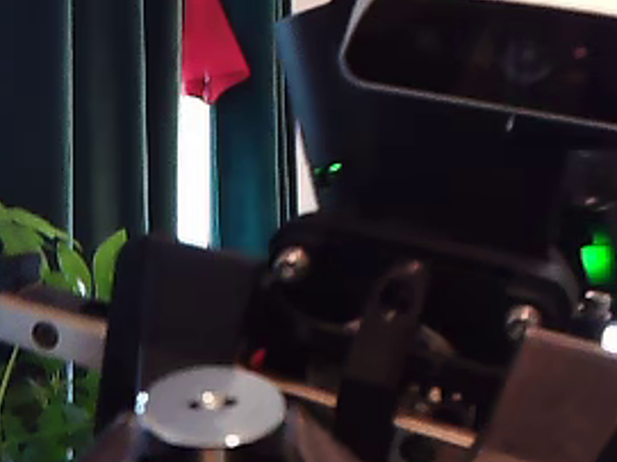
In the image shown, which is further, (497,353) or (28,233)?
(28,233)

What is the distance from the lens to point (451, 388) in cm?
20.8

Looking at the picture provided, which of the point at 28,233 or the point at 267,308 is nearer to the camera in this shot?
the point at 267,308

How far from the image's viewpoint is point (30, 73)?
112.6cm

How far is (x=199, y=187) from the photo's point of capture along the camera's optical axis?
2128mm

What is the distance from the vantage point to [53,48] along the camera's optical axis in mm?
1141

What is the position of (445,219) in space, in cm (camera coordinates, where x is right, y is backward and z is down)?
(3.3, -25.9, -0.3)

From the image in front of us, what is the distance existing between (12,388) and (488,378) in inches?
28.03

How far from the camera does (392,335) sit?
7.91 inches

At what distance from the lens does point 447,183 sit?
258mm

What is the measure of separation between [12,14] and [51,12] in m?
0.044

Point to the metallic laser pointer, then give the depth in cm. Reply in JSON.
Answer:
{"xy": [212, 444], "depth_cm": 11.2}

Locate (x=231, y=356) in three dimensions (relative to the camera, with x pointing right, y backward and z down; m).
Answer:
(-0.015, -0.194, 0.024)

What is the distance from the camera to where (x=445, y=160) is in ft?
0.838

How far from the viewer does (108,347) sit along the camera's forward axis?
208mm

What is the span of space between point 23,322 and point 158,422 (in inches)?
4.72

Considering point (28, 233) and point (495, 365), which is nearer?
point (495, 365)

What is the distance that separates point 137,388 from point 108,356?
0.053 ft
